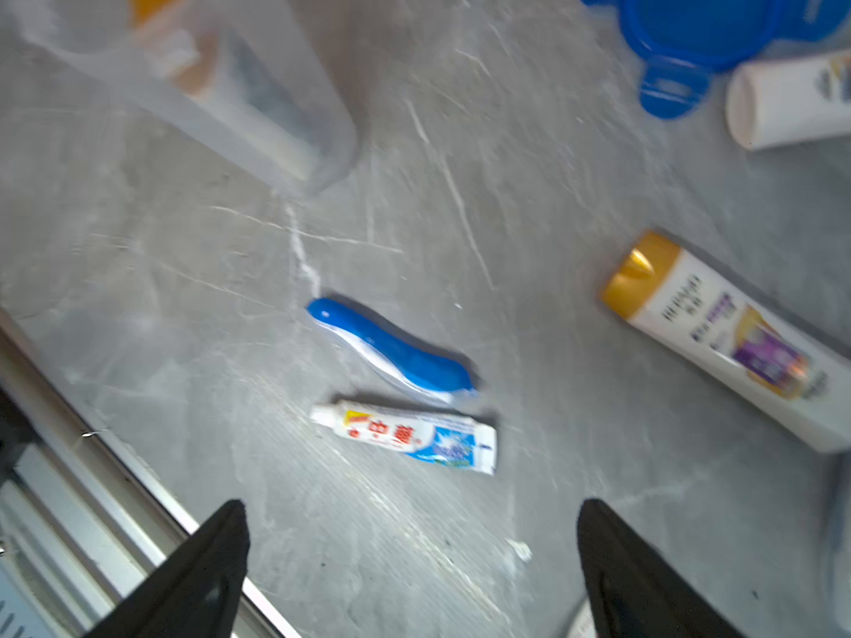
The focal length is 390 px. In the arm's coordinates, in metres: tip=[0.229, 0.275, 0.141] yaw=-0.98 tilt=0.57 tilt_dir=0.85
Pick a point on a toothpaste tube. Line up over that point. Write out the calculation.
Toothpaste tube: at (438, 438)
Where the gripper would land: (451, 414)
Error right in the image ≈ -0.007 m
Error up in the image ≈ -0.011 m
Image right, in the arm's axes = (cos(yaw), sin(yaw)) = (cos(-0.98), sin(-0.98)) = (0.557, -0.830)
Image up, in the arm's axes = (-sin(yaw), cos(yaw)) = (0.830, 0.557)
Move = error right · image right + error up · image up = -0.007 · (0.557, -0.830) + (-0.011) · (0.830, 0.557) = (-0.013, 0.000) m
Goal = tip + move = (0.229, 0.275) + (-0.013, 0.000) = (0.216, 0.275) m
Distance to move = √((-0.013)² + 0.000²) = 0.013 m
Already lined up (within 0.02 m)? 0.013 < 0.02, so yes
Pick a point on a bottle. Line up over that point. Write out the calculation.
Bottle: at (809, 91)
Where the gripper would land: (451, 414)
Error right in the image ≈ 0.170 m
Error up in the image ≈ 0.149 m
Image right, in the arm's axes = (cos(yaw), sin(yaw)) = (cos(-0.98), sin(-0.98)) = (0.557, -0.830)
Image up, in the arm's axes = (-sin(yaw), cos(yaw)) = (0.830, 0.557)
Move = error right · image right + error up · image up = 0.170 · (0.557, -0.830) + 0.149 · (0.830, 0.557) = (0.218, -0.058) m
Goal = tip + move = (0.229, 0.275) + (0.218, -0.058) = (0.447, 0.217) m
Distance to move = √(0.218² + (-0.058)²) = 0.226 m
Already lined up (within 0.02 m)? 0.226 ≥ 0.02, so no
